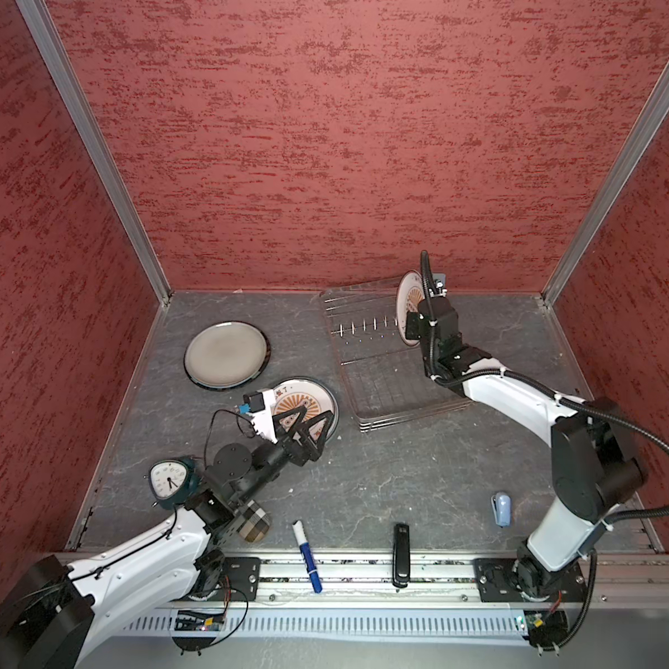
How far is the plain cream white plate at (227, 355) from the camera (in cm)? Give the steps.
True span ≈ 22.1 cm
Edges: (184, 355), (270, 355)
Apparent span = 270 - 184 = 86 px
Focal length ≈ 400 px
Depth = focal length · true span / apparent span = 400 · 22.1 / 86 = 102.8 cm
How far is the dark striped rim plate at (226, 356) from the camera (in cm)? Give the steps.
True span ≈ 22.3 cm
Edges: (183, 356), (270, 356)
Apparent span = 270 - 183 = 87 px
Depth = focal length · true span / apparent span = 400 · 22.3 / 87 = 102.5 cm
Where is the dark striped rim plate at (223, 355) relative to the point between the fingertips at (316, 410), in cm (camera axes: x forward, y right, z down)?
28.8, -26.0, -8.7
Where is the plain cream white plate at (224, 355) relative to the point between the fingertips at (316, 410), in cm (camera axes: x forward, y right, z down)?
28.9, -25.8, -8.8
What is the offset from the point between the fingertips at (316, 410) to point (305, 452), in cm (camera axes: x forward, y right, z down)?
-7.2, -1.4, 5.9
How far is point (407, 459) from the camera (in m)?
0.914
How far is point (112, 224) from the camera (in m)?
1.014
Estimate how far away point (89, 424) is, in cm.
91.3
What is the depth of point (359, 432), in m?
0.934
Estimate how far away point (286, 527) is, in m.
0.814
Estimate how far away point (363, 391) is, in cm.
100.4
